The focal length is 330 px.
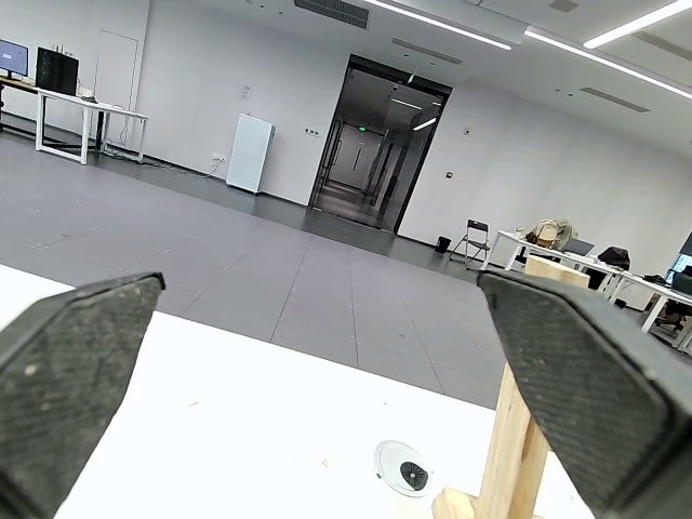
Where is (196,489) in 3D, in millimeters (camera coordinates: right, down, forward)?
(-105, 164, 243)

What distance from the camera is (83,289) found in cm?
6.7

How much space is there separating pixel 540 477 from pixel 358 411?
7.54 inches

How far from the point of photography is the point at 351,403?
37.8 cm

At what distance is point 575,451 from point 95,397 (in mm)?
94

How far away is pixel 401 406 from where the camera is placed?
40.1 centimetres

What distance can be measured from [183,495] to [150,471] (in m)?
0.032

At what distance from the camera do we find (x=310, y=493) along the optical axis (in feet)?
0.873

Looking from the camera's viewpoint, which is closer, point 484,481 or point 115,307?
point 115,307

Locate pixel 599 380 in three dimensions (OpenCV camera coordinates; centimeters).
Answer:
(4.4, 1.9, 5.5)

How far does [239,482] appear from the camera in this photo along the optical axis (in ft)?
0.843

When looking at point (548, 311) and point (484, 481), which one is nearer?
point (548, 311)

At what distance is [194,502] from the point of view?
23.5cm

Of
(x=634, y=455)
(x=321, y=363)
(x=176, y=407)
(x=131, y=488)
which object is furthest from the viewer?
(x=321, y=363)

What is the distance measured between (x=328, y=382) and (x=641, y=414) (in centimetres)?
37.7

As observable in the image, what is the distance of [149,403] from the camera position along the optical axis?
0.298 m

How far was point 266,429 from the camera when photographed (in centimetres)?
31.0

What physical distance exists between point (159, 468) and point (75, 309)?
253 millimetres

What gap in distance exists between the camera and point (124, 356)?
0.077 m

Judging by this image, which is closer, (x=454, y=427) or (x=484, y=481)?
(x=484, y=481)

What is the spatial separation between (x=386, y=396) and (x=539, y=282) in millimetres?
373

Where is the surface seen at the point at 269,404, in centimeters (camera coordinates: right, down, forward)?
(-7.1, 14.1, 33.9)

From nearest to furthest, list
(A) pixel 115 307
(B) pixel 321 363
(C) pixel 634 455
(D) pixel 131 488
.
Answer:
(C) pixel 634 455, (A) pixel 115 307, (D) pixel 131 488, (B) pixel 321 363
